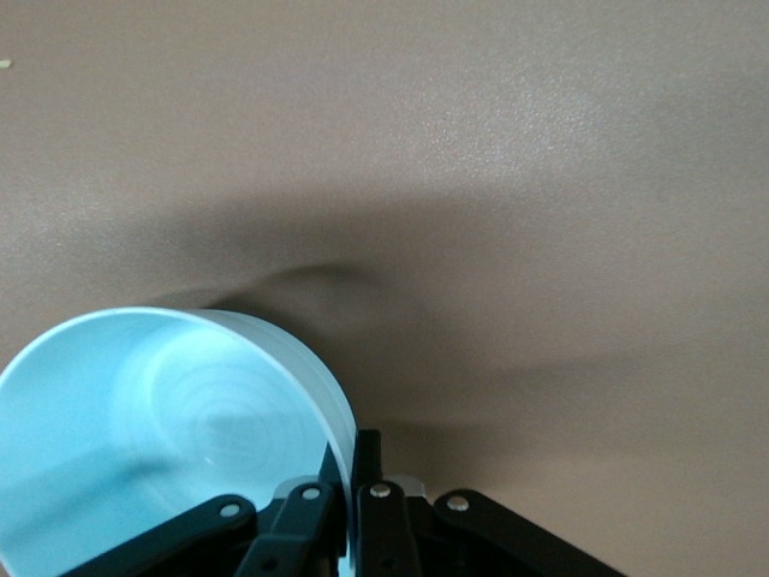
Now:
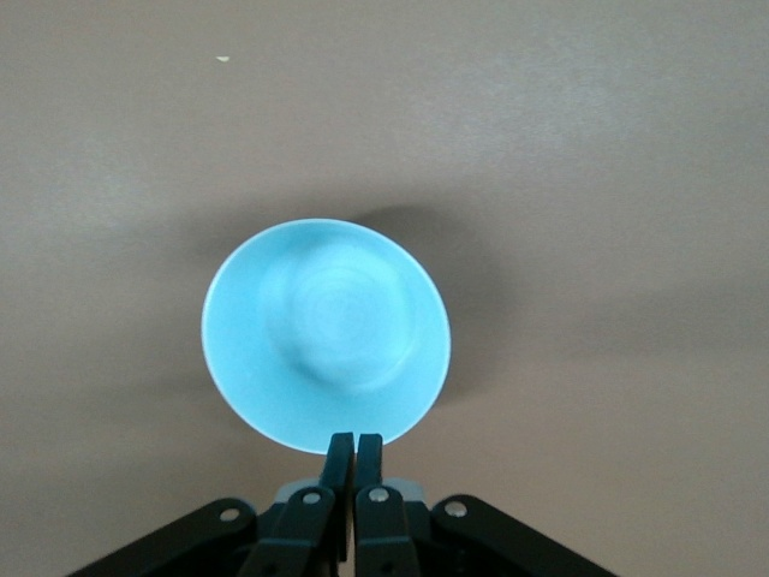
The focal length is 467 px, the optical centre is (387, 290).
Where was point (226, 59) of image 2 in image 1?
[8, 64]
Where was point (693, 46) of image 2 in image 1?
[719, 26]
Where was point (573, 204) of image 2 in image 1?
[544, 273]
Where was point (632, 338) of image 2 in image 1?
[642, 469]
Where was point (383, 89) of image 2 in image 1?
[246, 106]
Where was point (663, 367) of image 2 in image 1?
[692, 510]
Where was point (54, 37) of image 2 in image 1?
out of view
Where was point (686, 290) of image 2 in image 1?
[722, 398]
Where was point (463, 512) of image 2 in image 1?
on the gripper
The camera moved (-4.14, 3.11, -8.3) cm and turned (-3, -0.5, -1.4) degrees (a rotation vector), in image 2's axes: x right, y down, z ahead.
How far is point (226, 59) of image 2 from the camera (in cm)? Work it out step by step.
In image 1: (8, 64)
Lens distortion: small
With the camera's turn undone = (8, 64) rotated by (3, 0.5, 1.4) degrees = (10, 25)
Shift in x = 10 - 226 = -216 px
Pixels from centre = 10 - 387 = -377 px
Depth = (focal length · move right - pixels from centre · move ahead) / shift = (467 · (-4.14) - (-377) · (-8.3)) / (-216) = (-1933.38 - 3129.1) / (-216) = -5062.48 / (-216) = 23.4 cm
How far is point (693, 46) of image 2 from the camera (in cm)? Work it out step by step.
In image 1: (719, 26)
Lens distortion: small
With the camera's turn undone = (719, 26) rotated by (3, 0.5, 1.4) degrees = (743, 0)
Shift in x = 743 - 693 = 50 px
Pixels from centre = 743 - 387 = 356 px
Depth = (focal length · move right - pixels from centre · move ahead) / shift = (467 · (-4.14) - 356 · (-8.3)) / 50 = (-1933.38 - (-2954.8)) / 50 = 1021.42 / 50 = 20.4 cm
